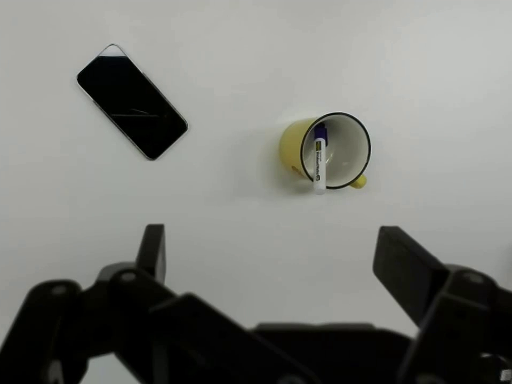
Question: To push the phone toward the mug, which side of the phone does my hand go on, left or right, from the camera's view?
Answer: left

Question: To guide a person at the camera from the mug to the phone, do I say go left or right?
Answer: left

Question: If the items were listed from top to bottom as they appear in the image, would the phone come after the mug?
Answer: no

